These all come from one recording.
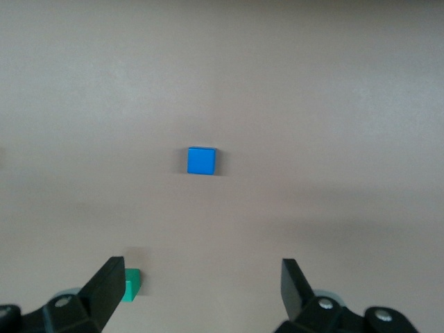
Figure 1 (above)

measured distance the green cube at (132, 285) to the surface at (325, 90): 56.7 cm.
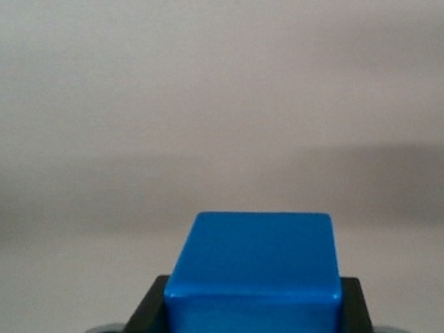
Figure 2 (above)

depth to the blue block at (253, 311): 13.8 cm.
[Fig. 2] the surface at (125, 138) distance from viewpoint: 33.7 cm.
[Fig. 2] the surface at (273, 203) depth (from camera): 33.6 cm.
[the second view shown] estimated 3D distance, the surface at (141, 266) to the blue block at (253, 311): 24.9 cm.
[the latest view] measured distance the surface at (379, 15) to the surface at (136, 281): 26.1 cm.
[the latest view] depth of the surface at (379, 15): 27.3 cm.
